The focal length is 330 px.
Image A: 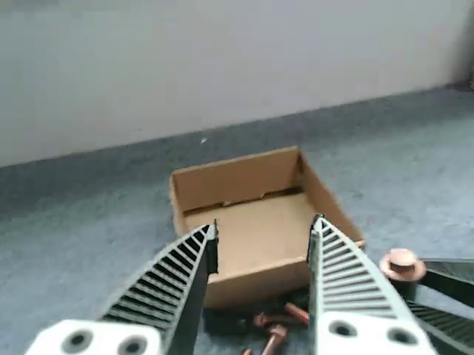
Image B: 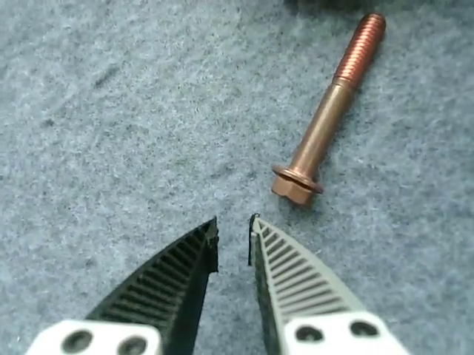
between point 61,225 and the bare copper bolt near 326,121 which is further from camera point 61,225
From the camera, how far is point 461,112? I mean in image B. approx. 11.8 centimeters
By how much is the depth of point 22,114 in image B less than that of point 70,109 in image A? 29.2 centimeters
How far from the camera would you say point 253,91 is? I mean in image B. approx. 13.9 centimeters
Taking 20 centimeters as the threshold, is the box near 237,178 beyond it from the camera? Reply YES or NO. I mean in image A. YES
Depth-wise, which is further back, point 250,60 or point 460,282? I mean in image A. point 250,60
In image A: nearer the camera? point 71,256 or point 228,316 point 228,316
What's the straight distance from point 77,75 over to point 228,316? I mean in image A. approx. 35.8 centimeters
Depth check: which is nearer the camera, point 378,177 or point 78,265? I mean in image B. point 378,177
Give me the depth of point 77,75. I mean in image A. approx. 43.9 centimeters
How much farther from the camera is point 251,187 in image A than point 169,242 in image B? 24.2 centimeters
